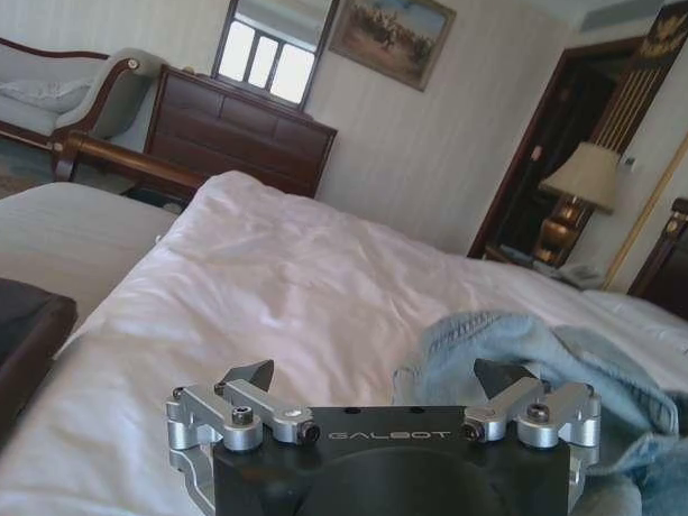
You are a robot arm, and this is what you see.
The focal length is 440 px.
From the viewpoint of this photo, the spot at pixel (205,205) is 1.06 meters away.
The depth of the spot at pixel (479,30) is 3.40 meters.
The picture puts the spot at pixel (485,93) at a depth of 3.57 meters.
